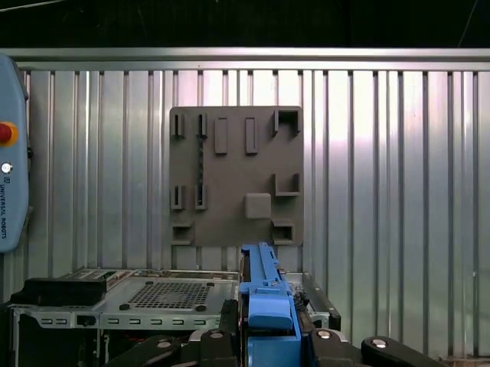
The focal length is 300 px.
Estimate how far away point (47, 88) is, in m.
0.48
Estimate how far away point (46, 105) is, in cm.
47.9
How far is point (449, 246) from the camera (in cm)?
47.4
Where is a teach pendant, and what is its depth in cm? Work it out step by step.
Pixel: (11, 153)
Edge pixels: (14, 63), (14, 249)
Span in the image = 249 - 63 = 186 px
Actual span ≈ 27.8 cm
Depth = focal length × actual span / span in the image = 300 × 27.8 / 186 = 44.8 cm
